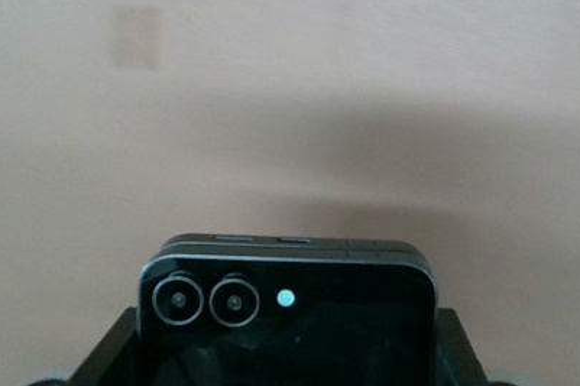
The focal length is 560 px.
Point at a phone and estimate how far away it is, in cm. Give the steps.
Location: (287, 346)
Edge pixels: (139, 346), (434, 346)
Span in the image = 434 - 139 = 295 px
True span ~ 7.0 cm
Distance from the camera = focal length * true span / span in the image = 560 * 7.0 / 295 = 13.3 cm
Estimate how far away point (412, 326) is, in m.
0.132
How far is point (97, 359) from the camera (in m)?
0.126
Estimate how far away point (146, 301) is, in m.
0.133
